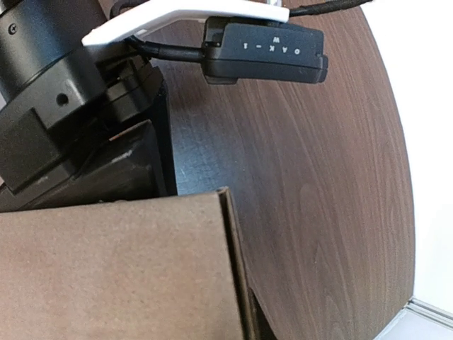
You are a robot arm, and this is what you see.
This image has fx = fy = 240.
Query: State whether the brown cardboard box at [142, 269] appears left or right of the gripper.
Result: left
